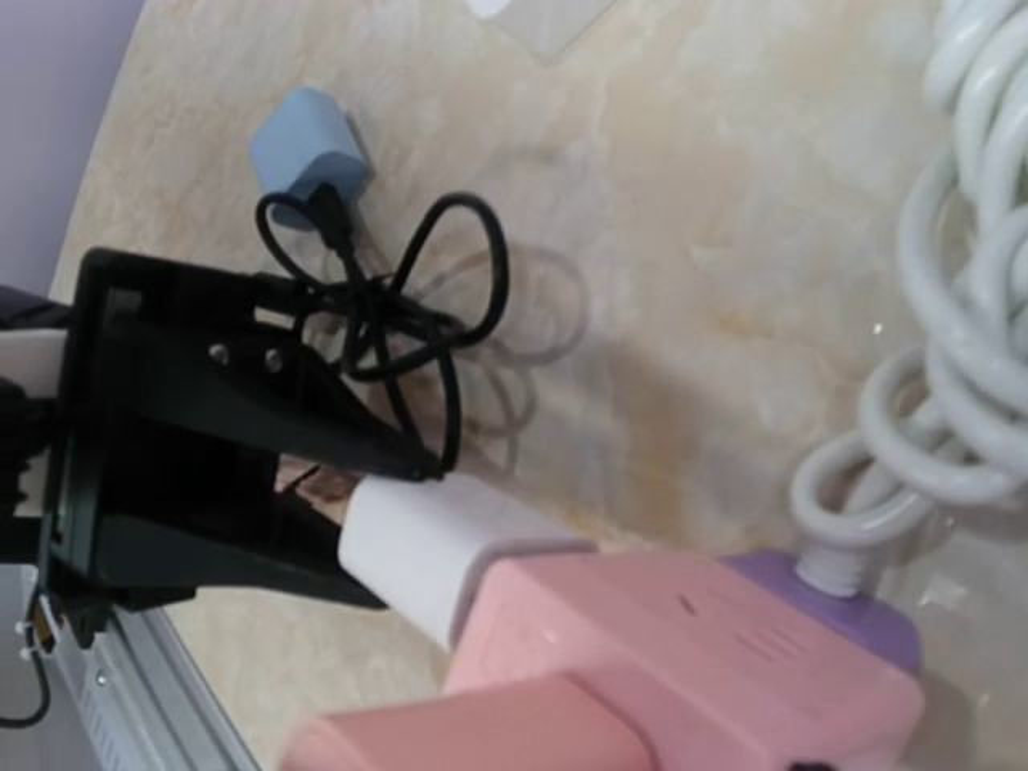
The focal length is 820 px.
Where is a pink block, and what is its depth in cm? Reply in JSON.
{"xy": [640, 617], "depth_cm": 12.3}
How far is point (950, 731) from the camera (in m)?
0.16
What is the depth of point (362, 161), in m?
0.31
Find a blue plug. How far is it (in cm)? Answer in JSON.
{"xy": [305, 148], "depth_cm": 30.5}
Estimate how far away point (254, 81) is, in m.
0.40
